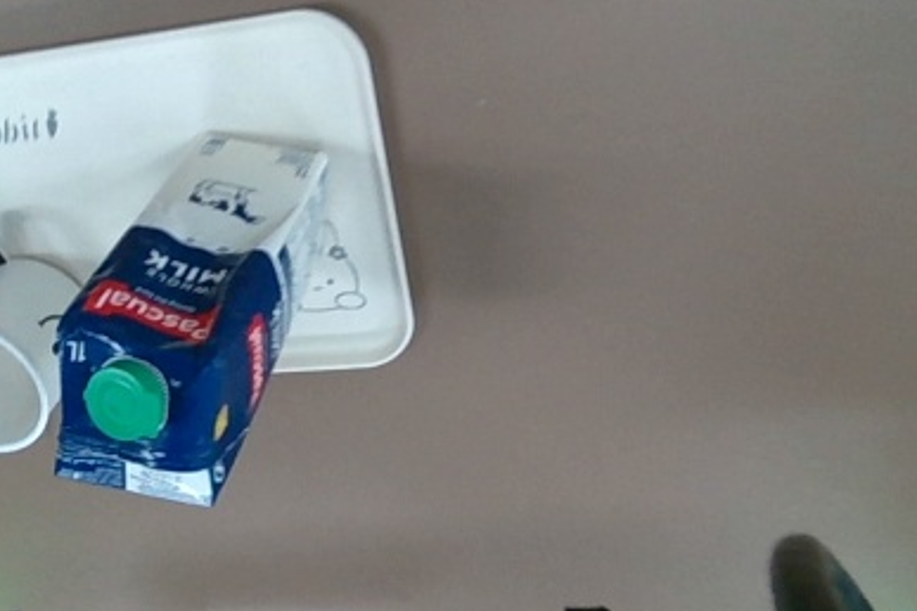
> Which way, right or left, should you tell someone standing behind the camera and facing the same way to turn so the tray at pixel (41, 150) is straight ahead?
left
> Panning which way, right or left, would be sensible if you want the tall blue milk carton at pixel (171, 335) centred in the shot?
left
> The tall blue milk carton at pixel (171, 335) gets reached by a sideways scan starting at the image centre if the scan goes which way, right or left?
left
